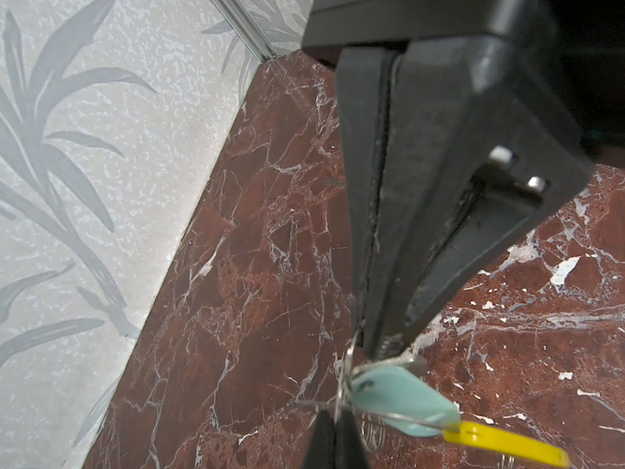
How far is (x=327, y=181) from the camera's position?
1.449 ft

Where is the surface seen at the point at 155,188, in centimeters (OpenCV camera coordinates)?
(-27.4, -7.5, 60.0)

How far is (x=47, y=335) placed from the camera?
1.605ft

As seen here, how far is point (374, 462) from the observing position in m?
0.26

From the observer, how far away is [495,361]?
0.24m

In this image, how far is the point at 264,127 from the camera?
0.60 meters

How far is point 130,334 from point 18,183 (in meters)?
0.26

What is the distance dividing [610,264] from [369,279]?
0.25 metres

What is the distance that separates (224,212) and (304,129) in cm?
18.2

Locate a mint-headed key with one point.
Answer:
[401,399]

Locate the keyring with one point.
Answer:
[506, 444]

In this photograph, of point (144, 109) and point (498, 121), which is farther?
point (144, 109)

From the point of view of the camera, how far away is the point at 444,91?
0.195ft

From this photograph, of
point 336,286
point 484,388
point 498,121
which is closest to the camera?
point 498,121

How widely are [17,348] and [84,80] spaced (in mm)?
370

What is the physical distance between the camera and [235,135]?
645 millimetres

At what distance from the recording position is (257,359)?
1.249ft

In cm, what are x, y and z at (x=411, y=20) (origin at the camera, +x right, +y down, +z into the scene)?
(2.1, -4.1, 6.7)
